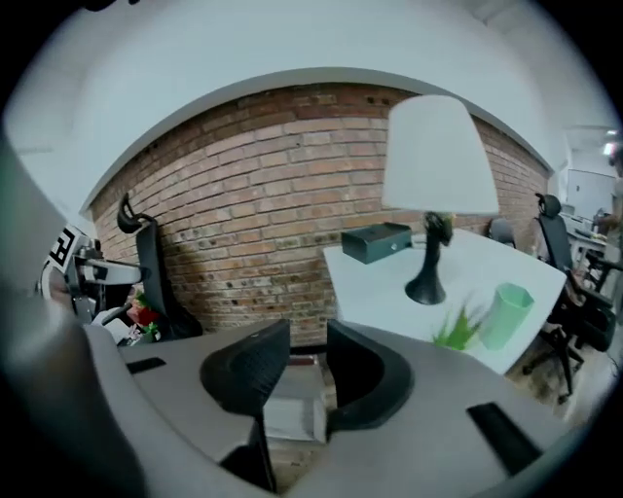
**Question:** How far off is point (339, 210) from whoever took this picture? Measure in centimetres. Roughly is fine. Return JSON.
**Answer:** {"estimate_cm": 61}

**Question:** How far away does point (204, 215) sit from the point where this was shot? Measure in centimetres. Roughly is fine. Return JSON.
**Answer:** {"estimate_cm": 61}

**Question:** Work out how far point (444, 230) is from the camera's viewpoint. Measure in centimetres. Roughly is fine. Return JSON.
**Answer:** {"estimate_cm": 22}

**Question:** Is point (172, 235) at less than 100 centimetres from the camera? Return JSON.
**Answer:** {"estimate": true}

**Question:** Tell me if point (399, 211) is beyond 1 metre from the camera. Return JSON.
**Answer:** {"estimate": false}

